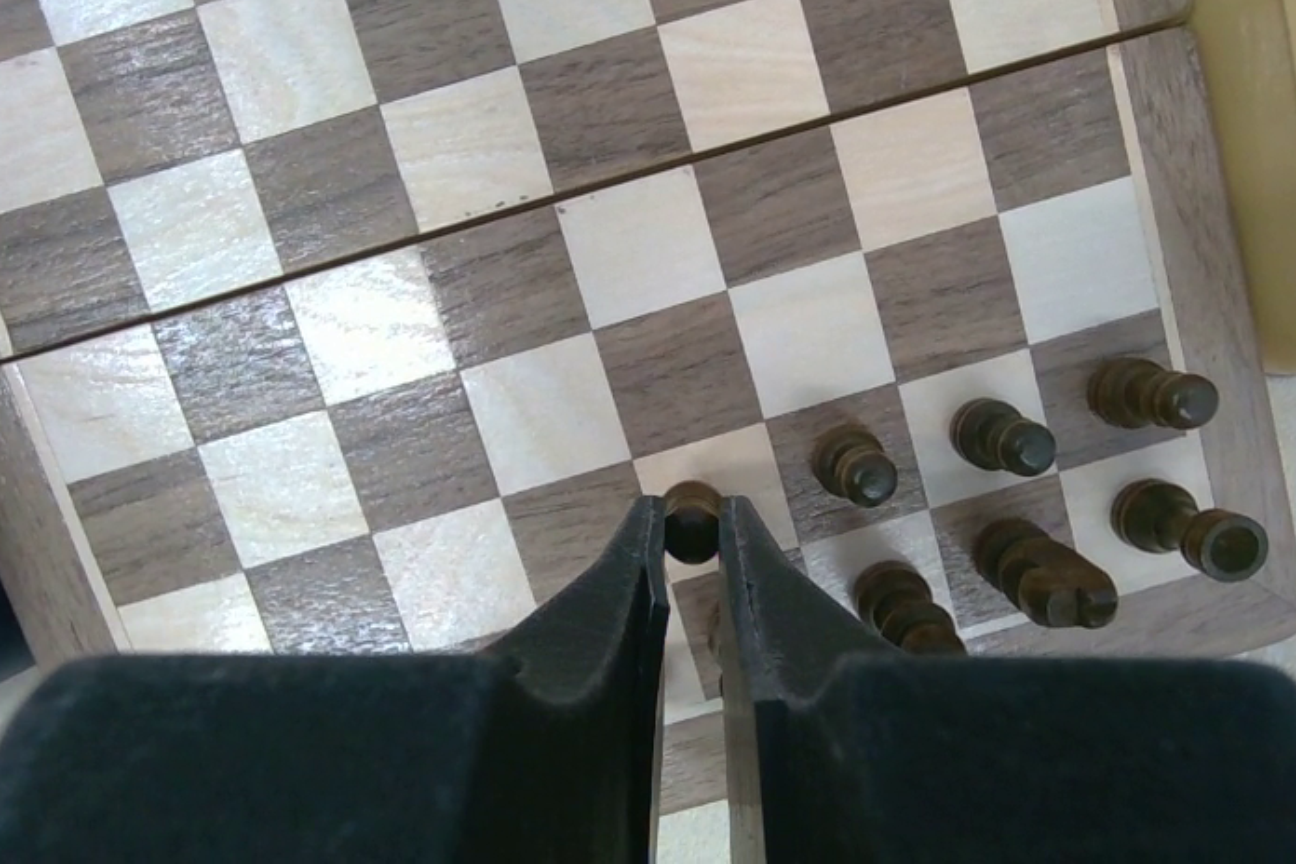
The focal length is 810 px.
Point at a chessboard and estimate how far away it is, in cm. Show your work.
Pixel: (349, 453)
Edges: (73, 631), (1251, 329)
Span in the image = sqrt((1251 - 73)^2 + (631 - 329)^2) = 1216 px
Real span ≈ 27.6 cm
Depth = focal length * real span / span in the image = 810 * 27.6 / 1216 = 18.4 cm
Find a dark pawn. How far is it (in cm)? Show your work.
Pixel: (1161, 524)
Edges: (1115, 500), (1265, 560)
Span in the image = sqrt((1265 - 1115)^2 + (560 - 500)^2) = 162 px
Real span ≈ 3.3 cm
Depth = focal length * real span / span in the image = 810 * 3.3 / 162 = 16.5 cm
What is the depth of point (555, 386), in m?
0.178
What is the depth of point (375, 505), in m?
0.180
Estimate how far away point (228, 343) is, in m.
0.175
